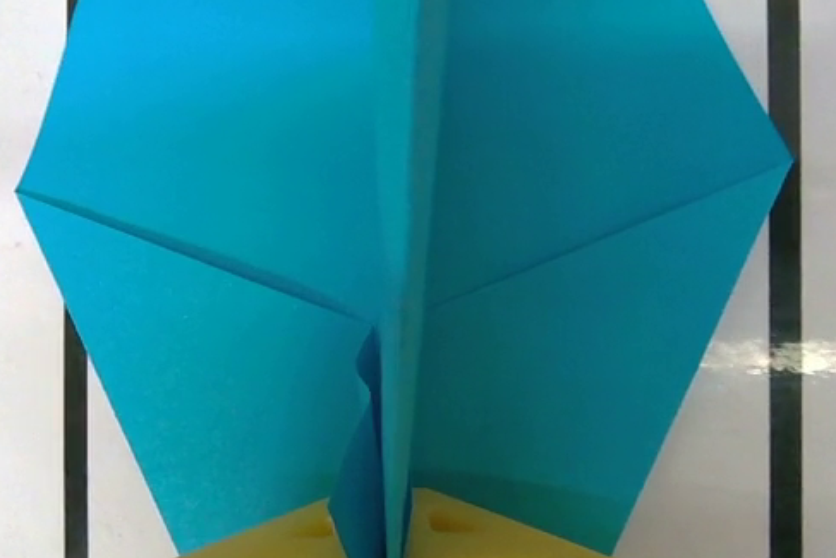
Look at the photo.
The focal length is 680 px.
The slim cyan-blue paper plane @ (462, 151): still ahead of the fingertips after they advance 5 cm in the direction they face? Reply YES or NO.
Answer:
NO.
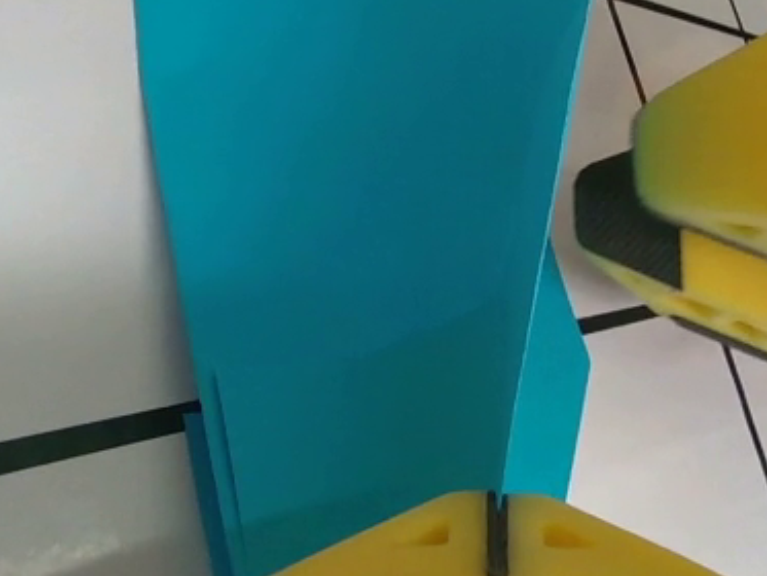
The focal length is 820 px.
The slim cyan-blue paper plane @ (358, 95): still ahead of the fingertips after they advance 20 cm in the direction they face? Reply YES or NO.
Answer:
NO.
